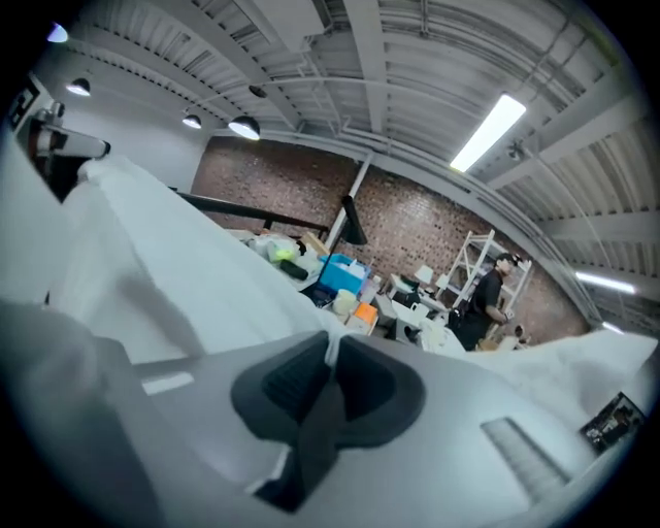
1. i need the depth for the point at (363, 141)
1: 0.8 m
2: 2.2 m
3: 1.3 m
2
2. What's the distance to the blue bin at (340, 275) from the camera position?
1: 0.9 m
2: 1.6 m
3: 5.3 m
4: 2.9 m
1
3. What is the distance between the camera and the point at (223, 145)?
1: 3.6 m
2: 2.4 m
1
